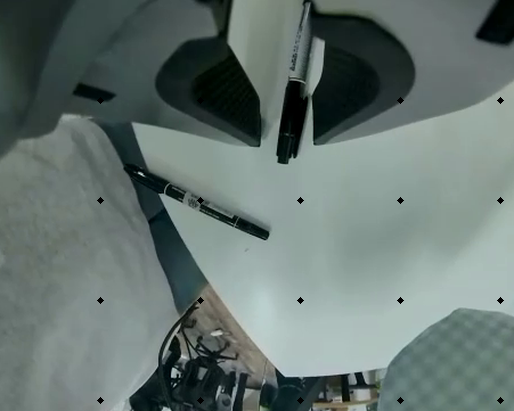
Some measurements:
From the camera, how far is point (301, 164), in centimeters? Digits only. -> 13.2
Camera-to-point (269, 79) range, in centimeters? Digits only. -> 11.6
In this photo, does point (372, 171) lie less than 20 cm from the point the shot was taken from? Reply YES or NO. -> YES
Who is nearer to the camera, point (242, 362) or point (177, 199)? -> point (177, 199)
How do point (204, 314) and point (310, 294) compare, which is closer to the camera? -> point (310, 294)
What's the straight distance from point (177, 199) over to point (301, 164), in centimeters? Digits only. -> 11.3
